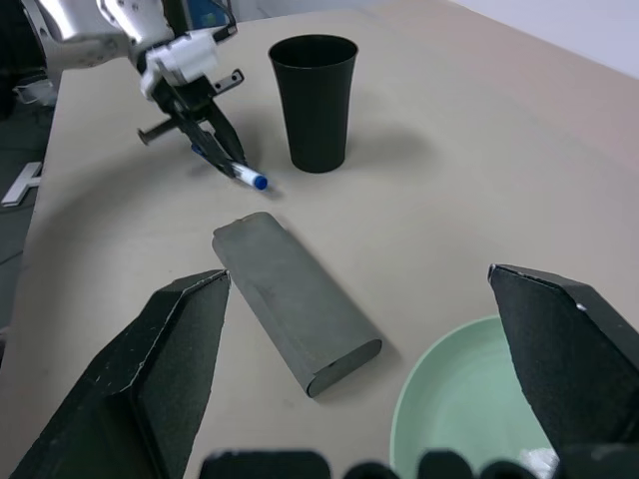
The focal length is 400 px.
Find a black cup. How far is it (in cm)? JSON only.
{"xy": [312, 129], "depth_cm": 36.8}
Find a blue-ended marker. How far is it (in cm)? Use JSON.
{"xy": [247, 175], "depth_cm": 37.5}
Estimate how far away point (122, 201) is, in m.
0.386
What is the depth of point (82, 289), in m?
0.312
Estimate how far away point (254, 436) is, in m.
0.229
